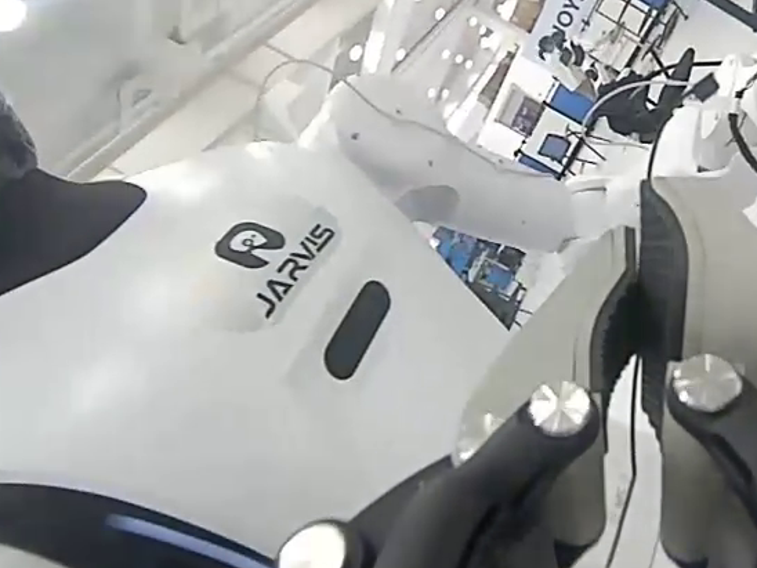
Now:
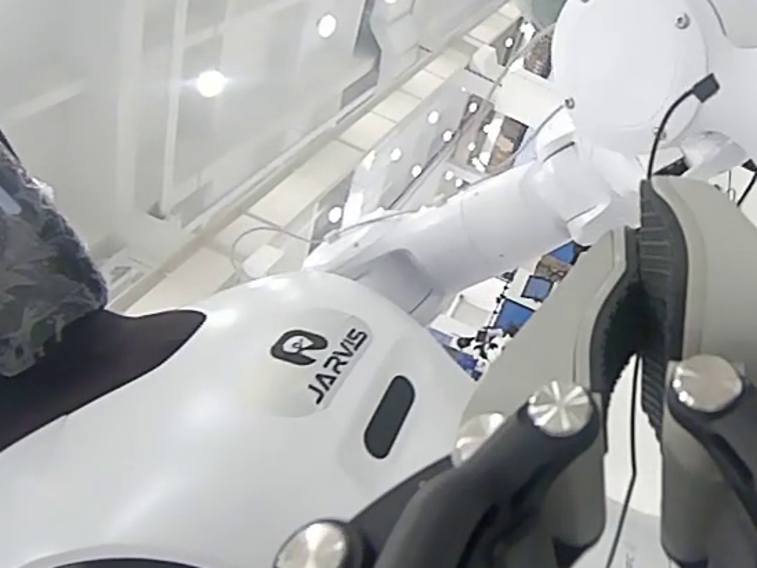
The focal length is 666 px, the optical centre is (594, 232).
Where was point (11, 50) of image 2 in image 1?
out of view
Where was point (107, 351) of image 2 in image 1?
[35, 228]
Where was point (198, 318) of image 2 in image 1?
[138, 196]
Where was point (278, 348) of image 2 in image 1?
[224, 245]
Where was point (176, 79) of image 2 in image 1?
out of view
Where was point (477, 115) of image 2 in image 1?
out of view
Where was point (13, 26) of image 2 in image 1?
out of view
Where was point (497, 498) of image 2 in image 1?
on the gripper
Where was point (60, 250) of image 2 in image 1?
out of view
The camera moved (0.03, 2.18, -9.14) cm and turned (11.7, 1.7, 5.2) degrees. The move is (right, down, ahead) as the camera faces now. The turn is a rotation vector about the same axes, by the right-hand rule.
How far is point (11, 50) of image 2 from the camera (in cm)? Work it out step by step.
Match in image 1: out of view, so can't triangulate
Estimated depth ~ 341.6 cm
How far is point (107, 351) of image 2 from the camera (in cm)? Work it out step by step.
Match in image 1: (35, 228)
Lens distortion: too large to triangulate
Estimated depth ~ 45.0 cm
